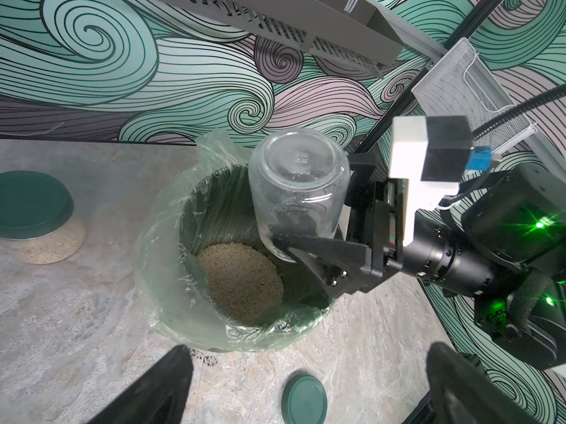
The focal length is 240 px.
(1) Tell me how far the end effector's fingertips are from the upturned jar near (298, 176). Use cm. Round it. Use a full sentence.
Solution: Right now, the upturned jar is 12cm from the gripper tips.
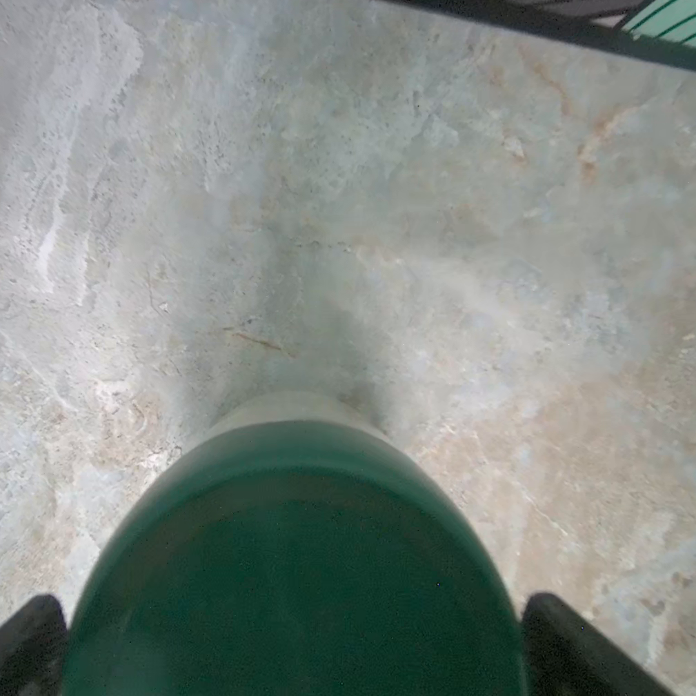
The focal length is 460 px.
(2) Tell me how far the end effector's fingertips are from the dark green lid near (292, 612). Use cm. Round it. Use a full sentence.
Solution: Right now, the dark green lid near (292, 612) is 2cm from the gripper tips.
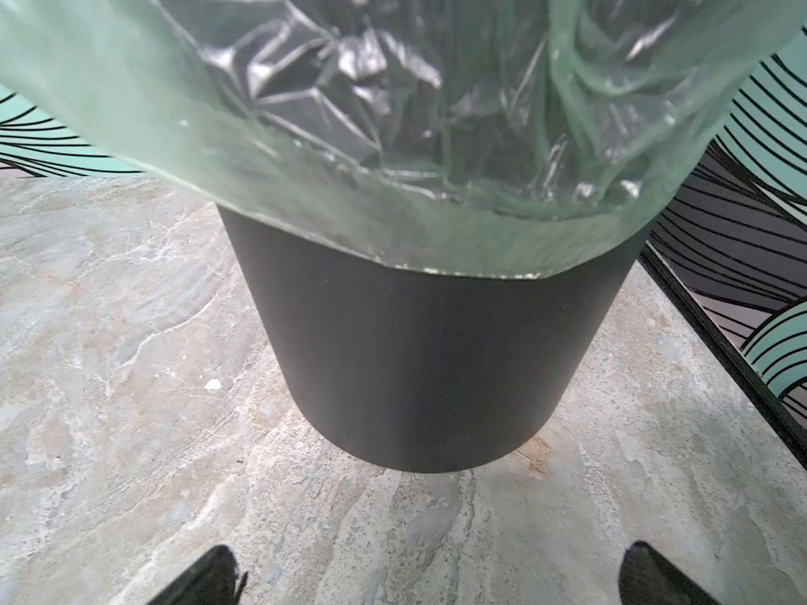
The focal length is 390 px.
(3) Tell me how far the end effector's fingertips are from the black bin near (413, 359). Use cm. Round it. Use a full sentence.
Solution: Right now, the black bin near (413, 359) is 6cm from the gripper tips.
